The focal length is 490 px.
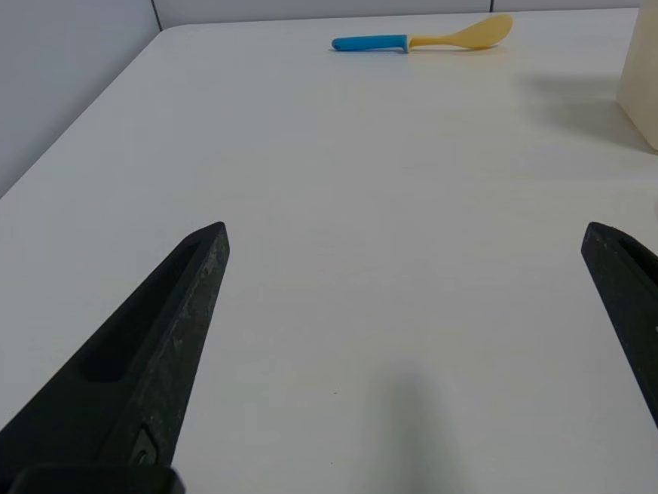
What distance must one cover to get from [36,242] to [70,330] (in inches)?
3.28

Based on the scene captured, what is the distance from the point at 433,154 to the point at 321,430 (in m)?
0.210

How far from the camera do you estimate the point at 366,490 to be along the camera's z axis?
0.549 feet

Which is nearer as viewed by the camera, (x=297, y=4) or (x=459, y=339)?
(x=459, y=339)

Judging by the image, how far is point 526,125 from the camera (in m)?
0.350

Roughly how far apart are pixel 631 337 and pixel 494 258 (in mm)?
154

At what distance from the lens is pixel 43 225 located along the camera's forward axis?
12.09 inches

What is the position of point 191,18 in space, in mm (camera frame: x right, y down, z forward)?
(-162, -271, 588)

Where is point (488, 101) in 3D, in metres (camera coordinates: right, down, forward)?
(0.130, -0.118, 0.385)

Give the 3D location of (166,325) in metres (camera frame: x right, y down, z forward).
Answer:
(-0.028, 0.014, 0.087)

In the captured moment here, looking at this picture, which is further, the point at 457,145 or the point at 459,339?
the point at 457,145

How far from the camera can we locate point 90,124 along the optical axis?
0.407 meters

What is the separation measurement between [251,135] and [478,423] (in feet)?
0.879

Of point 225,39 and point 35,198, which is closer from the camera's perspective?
point 35,198

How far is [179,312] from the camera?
0.299 ft

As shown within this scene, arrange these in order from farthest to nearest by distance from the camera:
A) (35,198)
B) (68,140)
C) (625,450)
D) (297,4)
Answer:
(297,4)
(68,140)
(35,198)
(625,450)

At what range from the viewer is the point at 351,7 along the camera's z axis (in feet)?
1.866

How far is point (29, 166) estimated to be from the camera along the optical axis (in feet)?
1.258

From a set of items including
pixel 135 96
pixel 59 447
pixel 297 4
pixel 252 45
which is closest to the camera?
pixel 59 447

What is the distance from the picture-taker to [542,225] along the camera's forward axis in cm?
26.4

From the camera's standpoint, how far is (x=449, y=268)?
0.808ft

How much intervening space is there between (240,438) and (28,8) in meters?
0.374

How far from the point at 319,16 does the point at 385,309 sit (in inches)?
18.22
